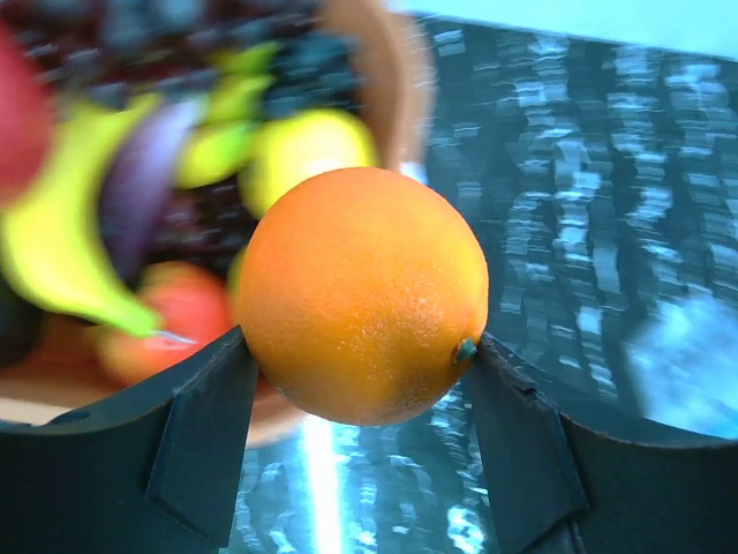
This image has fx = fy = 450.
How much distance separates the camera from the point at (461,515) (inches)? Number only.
3.6
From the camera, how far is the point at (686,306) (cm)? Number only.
53.4
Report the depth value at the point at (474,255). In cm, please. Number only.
12.4
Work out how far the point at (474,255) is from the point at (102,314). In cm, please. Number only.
17.7
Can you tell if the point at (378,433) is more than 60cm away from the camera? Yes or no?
No
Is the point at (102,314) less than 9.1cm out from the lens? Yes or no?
No
